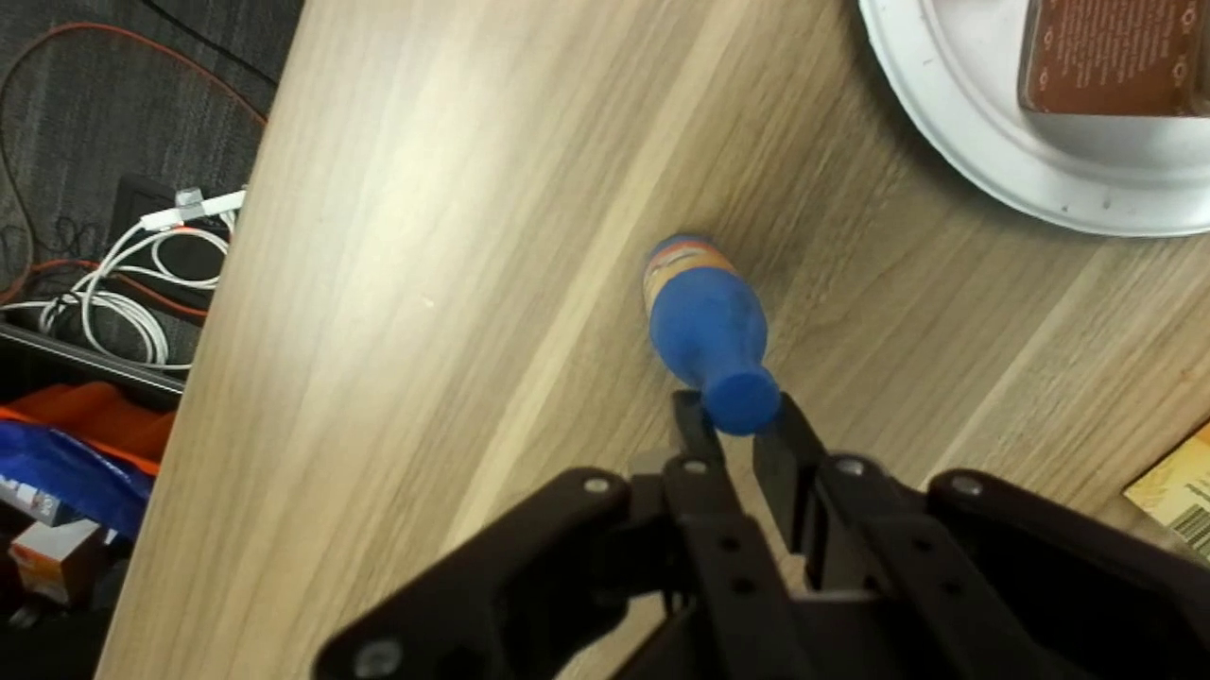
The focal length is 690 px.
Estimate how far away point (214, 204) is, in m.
1.290
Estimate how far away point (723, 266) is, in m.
0.204
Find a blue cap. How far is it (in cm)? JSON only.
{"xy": [740, 401], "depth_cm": 15.2}
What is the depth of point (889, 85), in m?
0.231
